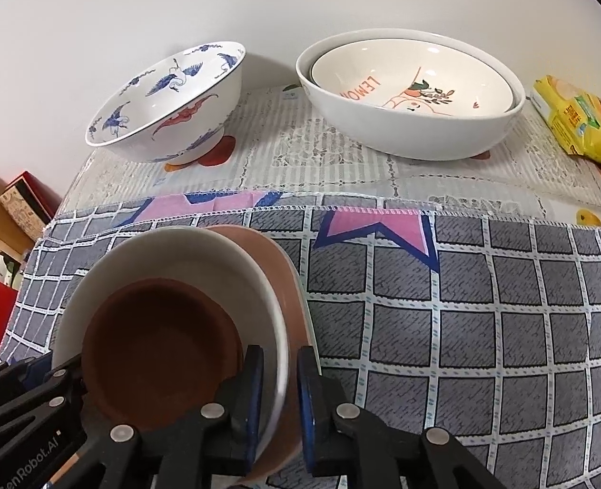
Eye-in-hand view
delta depth the point at (236, 137) vs the point at (351, 264) (meters)? Tell me briefly.
=> 0.11 metres farther.
Let me know the depth of the point at (136, 182). [meters] Tell me briefly.
=> 0.29 metres, roughly.
What's the distance from my viewpoint to the point at (157, 191) (meters)? Tell me briefly.
=> Roughly 0.26 metres from the viewpoint.
Please tell me the depth of the point at (301, 128) as seen from the camera. [meters] Answer in a sentence.
=> The depth is 0.27 metres.
Find the depth of the point at (390, 392). [meters] Tell me briefly.
=> About 0.14 metres.
From the point at (157, 191), how far is the point at (279, 122) (meters)? Tell me briefly.
=> Somewhere around 0.14 metres.
In this picture, how far from the camera is the point at (279, 122) (meters)? Tell me briefly.
=> Looks like 0.29 metres.
